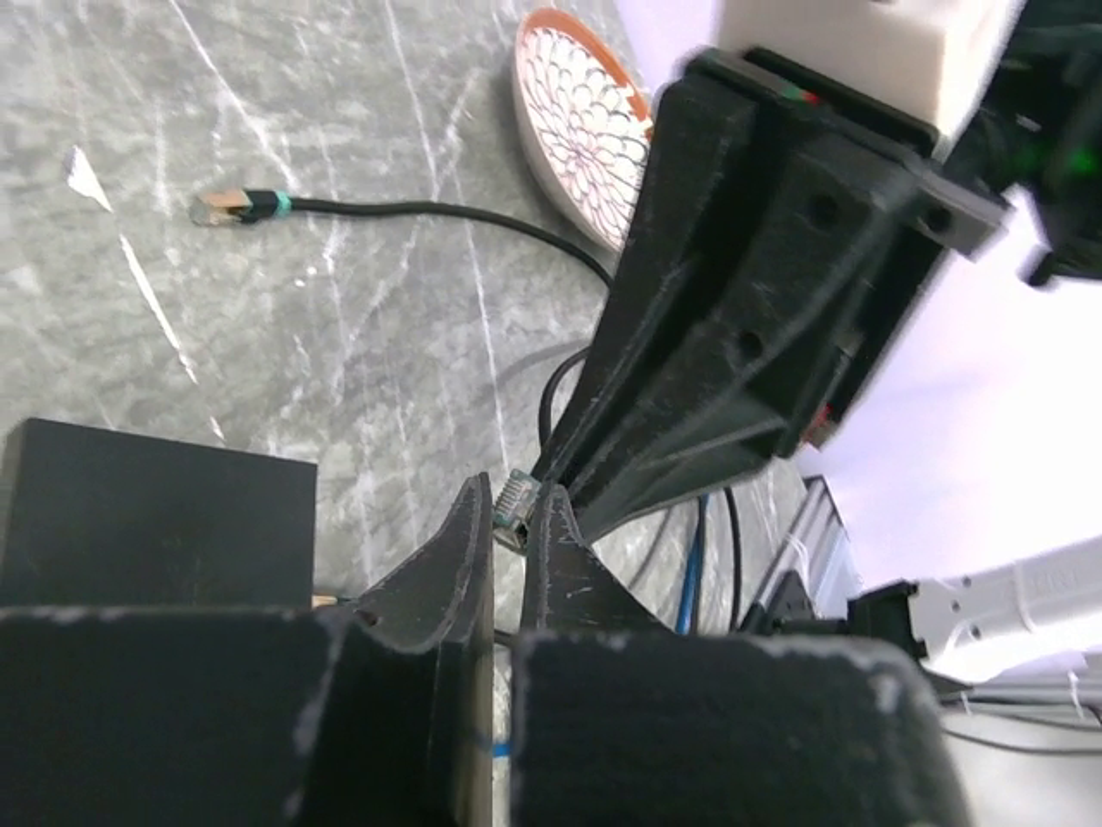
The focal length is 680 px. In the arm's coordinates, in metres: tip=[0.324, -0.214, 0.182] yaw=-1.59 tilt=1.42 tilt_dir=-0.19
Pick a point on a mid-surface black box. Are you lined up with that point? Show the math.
Mid-surface black box: at (112, 517)
Going straight down, the gripper lands at: (229, 587)
Error right in the picture ~ -0.041 m
Error up in the picture ~ 0.014 m
Picture right, in the arm's axes = (cos(yaw), sin(yaw)) = (cos(-1.59), sin(-1.59)) = (-0.019, -1.000)
Picture up, in the arm's axes = (-sin(yaw), cos(yaw)) = (1.000, -0.019)
Move = error right * picture right + error up * picture up = -0.041 * (-0.019, -1.000) + 0.014 * (1.000, -0.019) = (0.015, 0.041) m
Target = tip + move = (0.324, -0.214) + (0.015, 0.041) = (0.339, -0.173) m
Distance to move = sqrt(0.015**2 + 0.041**2) = 0.044 m
Lined up (within 0.02 m)? 0.044 >= 0.02, so no
